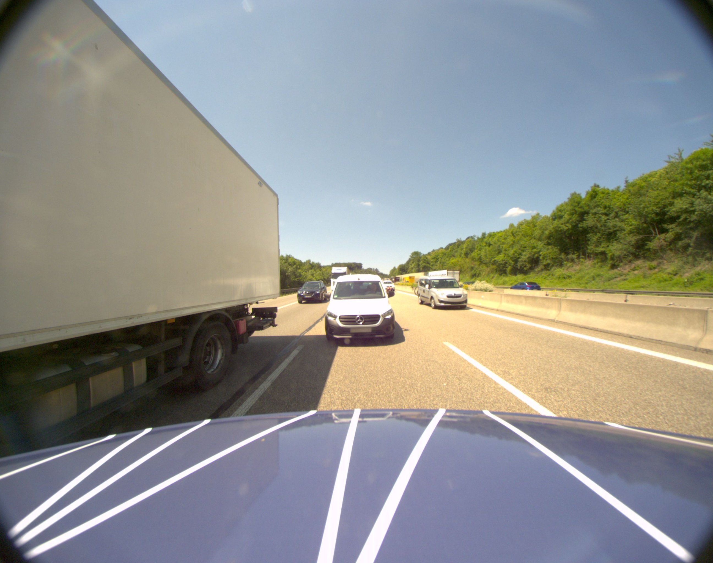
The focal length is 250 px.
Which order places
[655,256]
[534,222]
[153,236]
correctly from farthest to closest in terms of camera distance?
[534,222] → [655,256] → [153,236]

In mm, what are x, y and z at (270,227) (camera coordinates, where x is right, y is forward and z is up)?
(-2150, 6164, 1394)

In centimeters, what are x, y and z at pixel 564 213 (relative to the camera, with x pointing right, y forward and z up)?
(3703, 4482, 1260)

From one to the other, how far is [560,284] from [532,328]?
130ft

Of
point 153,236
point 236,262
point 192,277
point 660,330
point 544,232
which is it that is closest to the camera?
point 153,236

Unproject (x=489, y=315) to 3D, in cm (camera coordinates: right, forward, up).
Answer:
(608, 1158, -142)

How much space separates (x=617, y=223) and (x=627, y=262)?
217 inches

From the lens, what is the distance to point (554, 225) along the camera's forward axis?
144 feet

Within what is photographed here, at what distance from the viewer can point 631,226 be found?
3344 centimetres

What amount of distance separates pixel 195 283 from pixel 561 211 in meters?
59.4

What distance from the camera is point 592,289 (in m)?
28.2

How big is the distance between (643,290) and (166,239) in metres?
39.6

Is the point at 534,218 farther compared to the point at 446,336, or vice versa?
the point at 534,218

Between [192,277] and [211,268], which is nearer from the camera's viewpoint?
[192,277]

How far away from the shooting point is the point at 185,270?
3158 mm

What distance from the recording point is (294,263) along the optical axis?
63.6 metres

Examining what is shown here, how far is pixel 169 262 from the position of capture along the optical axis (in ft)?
9.58

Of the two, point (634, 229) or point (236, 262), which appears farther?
point (634, 229)

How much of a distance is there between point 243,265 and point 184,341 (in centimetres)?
186

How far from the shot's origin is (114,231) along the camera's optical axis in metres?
2.26

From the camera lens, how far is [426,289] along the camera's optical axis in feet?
47.5

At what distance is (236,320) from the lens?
6.11 metres

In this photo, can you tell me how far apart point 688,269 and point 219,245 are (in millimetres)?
43747
